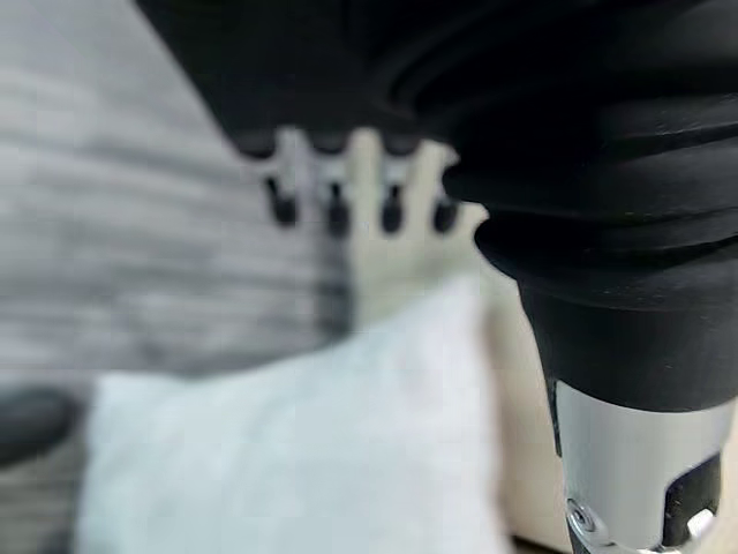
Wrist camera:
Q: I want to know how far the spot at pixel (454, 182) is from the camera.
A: roughly 85 millimeters
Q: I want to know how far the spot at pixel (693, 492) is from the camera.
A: roughly 107 millimeters
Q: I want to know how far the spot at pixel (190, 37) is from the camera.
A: roughly 99 millimeters
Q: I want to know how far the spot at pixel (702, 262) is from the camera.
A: roughly 68 millimeters
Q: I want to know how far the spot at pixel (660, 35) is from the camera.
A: roughly 52 millimeters
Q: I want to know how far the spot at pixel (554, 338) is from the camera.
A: roughly 100 millimeters
